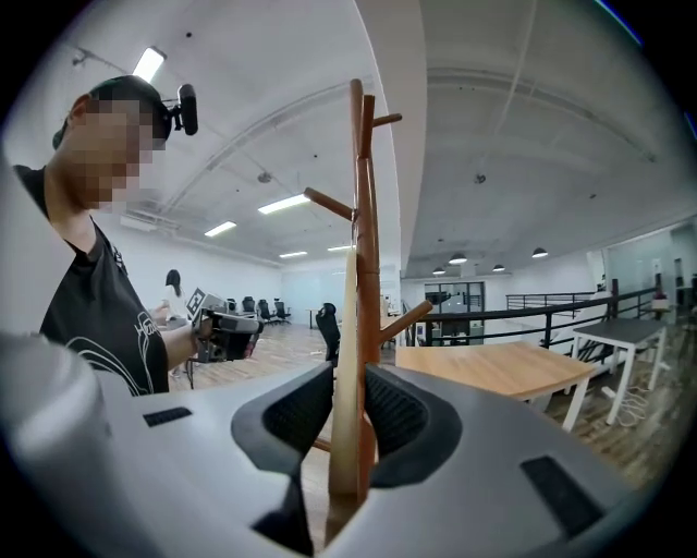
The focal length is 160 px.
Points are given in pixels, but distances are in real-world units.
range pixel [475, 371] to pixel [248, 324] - 1.10 meters
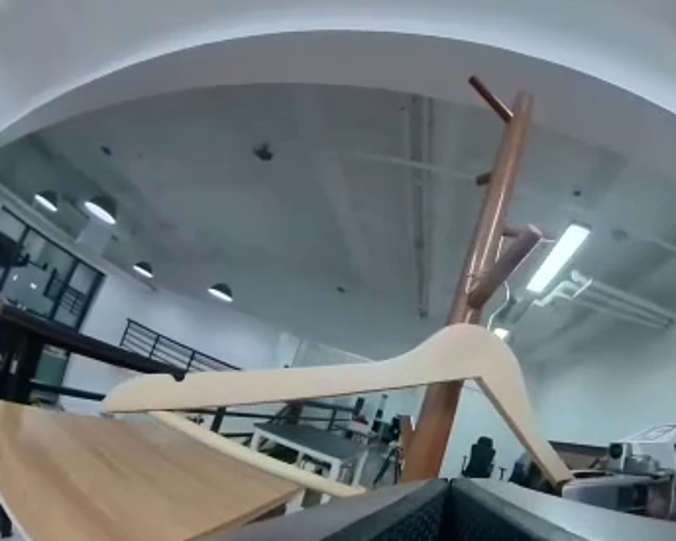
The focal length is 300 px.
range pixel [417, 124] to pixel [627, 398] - 3.56 meters
